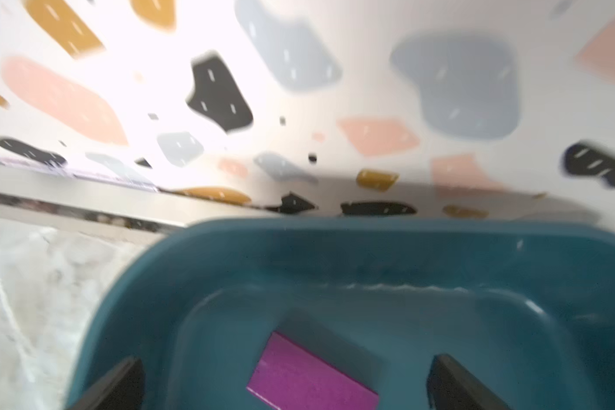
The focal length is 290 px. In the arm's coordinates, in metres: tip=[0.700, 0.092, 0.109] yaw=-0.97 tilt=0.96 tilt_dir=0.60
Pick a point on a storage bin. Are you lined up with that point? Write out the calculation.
Storage bin: at (373, 243)
Going straight down, the gripper lands at: (290, 372)
Error right in the image ~ 0.038 m
Error up in the image ~ 0.049 m
Image right, in the arm's axes = (cos(yaw), sin(yaw)) = (cos(-0.97), sin(-0.97)) = (0.565, -0.825)
Image up, in the arm's axes = (-sin(yaw), cos(yaw)) = (0.825, 0.565)
Move = error right * image right + error up * image up = 0.038 * (0.565, -0.825) + 0.049 * (0.825, 0.565) = (0.062, -0.004) m
Target = tip + move = (0.700, 0.092) + (0.062, -0.004) = (0.762, 0.088) m
Length of the move = sqrt(0.062**2 + (-0.004)**2) = 0.062 m
Lined up (within 0.02 m)? 0.062 >= 0.02, so no
